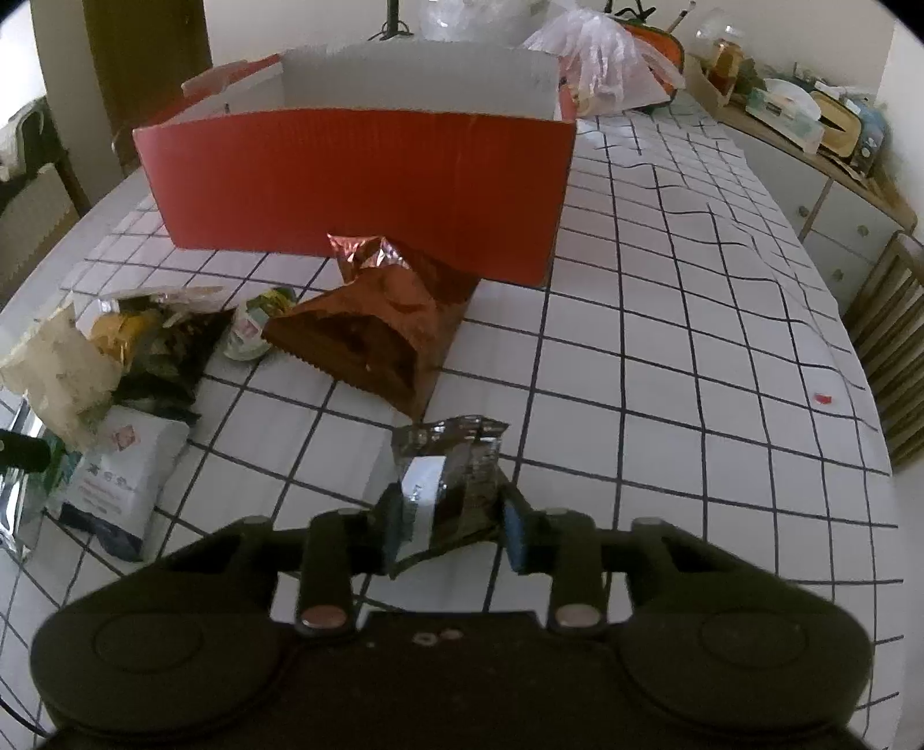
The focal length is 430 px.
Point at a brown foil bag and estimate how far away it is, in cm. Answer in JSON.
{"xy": [383, 332], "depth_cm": 17.6}
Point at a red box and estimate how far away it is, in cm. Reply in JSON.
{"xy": [438, 147], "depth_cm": 18.2}
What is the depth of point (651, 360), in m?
0.225
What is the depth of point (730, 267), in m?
0.282
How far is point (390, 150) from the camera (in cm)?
18.7
